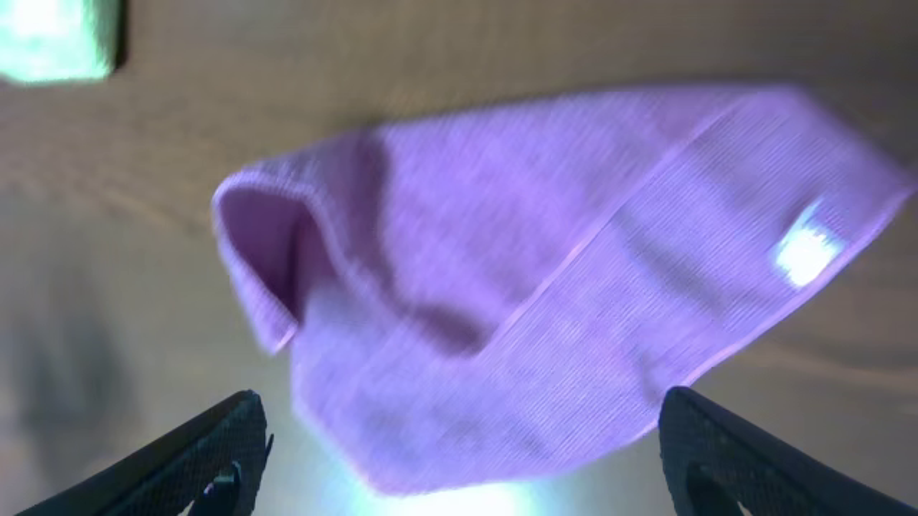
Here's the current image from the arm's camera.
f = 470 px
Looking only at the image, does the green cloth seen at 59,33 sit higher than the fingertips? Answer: Yes.
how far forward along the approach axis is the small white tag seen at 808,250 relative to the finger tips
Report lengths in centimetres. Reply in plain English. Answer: About 11.9 cm, forward only.
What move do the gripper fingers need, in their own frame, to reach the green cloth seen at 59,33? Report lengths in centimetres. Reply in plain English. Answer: 29.9 cm left, 8.0 cm up and 31.1 cm forward, relative to the hand.
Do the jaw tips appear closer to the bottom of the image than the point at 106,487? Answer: No.
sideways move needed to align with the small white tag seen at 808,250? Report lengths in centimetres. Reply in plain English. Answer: Roughly 15.8 cm right for the small white tag seen at 808,250.
